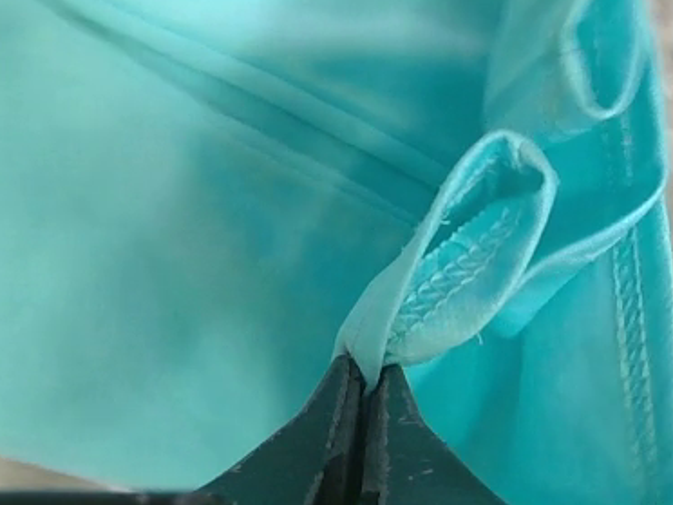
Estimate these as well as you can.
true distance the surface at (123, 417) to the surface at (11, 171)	3 inches
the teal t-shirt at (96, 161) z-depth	9 inches
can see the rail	0
